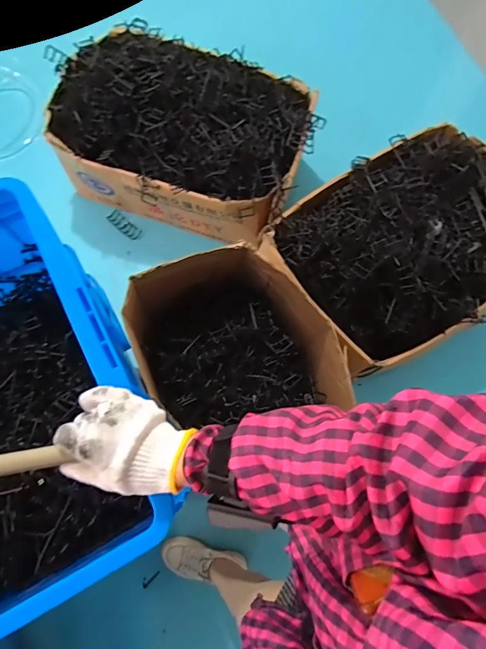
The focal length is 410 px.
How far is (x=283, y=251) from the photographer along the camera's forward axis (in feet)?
3.638

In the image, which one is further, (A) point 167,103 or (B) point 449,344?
(B) point 449,344

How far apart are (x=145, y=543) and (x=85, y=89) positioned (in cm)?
117.9

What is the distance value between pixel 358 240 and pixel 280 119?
18.02 inches

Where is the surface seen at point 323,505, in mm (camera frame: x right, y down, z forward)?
(59, 133, 299)

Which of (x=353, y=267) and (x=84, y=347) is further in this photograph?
(x=353, y=267)

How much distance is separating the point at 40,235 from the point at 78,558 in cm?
47.2

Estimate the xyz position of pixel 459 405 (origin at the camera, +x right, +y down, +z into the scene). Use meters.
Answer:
(0.138, 0.052, 0.260)

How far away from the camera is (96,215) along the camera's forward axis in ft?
4.667

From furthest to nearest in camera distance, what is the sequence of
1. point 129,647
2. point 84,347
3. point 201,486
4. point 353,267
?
point 129,647 → point 353,267 → point 84,347 → point 201,486

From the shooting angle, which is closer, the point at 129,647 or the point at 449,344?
the point at 129,647

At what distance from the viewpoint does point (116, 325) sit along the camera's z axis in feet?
2.548

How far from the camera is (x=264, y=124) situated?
117.6 cm

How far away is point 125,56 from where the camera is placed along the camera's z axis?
115.1cm

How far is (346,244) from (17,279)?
29.85 inches

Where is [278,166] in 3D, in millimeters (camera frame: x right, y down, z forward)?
(104, -457, 1173)

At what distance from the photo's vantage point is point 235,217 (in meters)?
1.185

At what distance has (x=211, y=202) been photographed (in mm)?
1154

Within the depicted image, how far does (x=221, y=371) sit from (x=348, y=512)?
2.271 ft

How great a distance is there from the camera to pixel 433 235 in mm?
1032

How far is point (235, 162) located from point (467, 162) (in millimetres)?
628

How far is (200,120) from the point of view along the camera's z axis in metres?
1.120

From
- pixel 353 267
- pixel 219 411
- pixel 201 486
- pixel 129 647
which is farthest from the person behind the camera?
pixel 129 647
